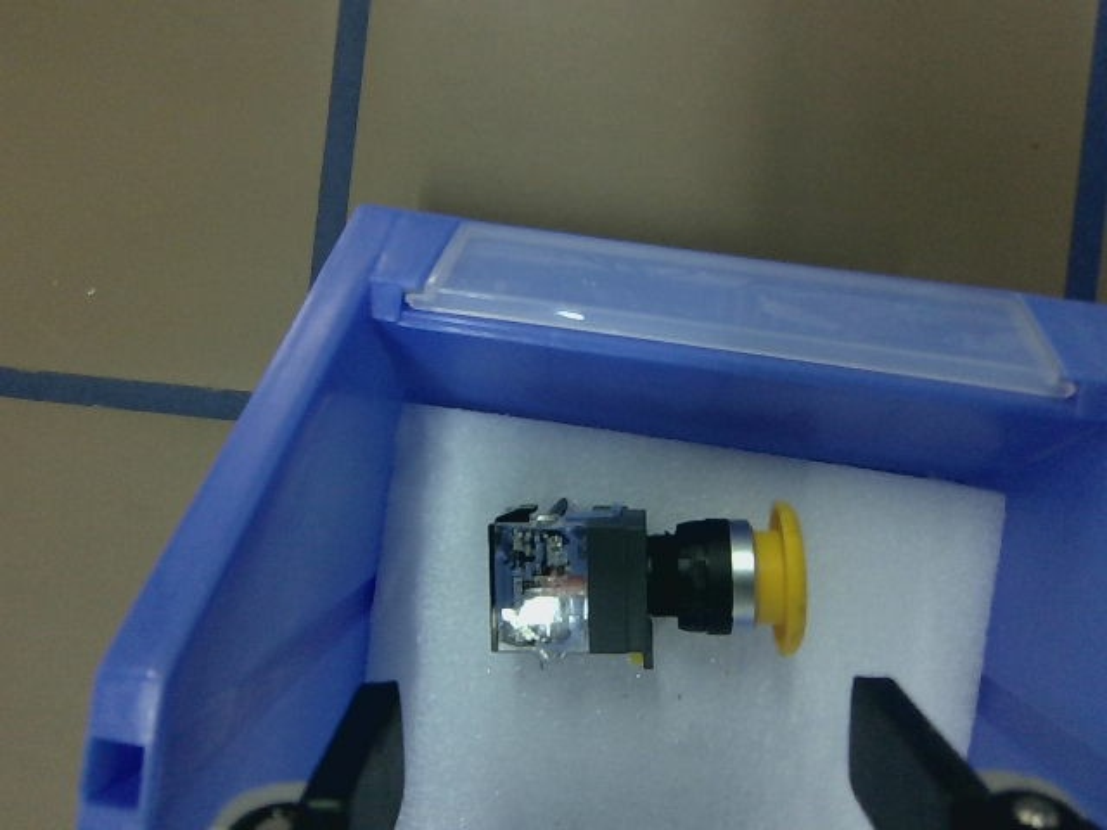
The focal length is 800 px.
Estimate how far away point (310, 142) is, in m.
0.259
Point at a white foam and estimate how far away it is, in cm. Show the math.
Position in the image: (723, 735)
Opposite edges: (375, 611), (973, 699)
Apparent size = √((973 − 375)² + (699 − 611)²) = 604 px
Real size ≈ 17.1 cm
Depth = focal length × real size / apparent size = 800 × 17.1 / 604 = 22.6 cm
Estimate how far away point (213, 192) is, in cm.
26.1
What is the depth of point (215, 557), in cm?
13.9
